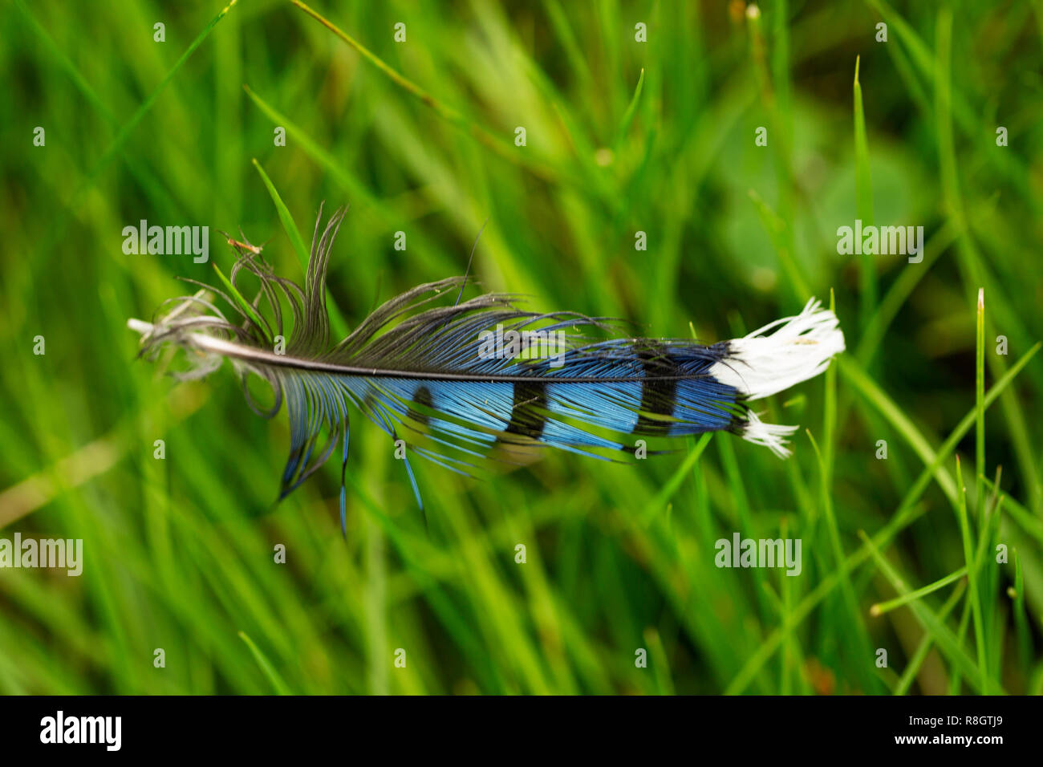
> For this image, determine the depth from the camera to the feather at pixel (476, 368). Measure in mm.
92 millimetres.
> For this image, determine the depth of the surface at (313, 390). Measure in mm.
94 millimetres.
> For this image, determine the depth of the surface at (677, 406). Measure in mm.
89 millimetres.
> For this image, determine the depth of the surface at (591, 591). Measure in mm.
126 millimetres.
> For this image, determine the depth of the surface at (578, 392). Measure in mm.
90 millimetres.
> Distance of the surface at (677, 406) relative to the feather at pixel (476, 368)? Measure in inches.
Somewhere around 0.8 inches.
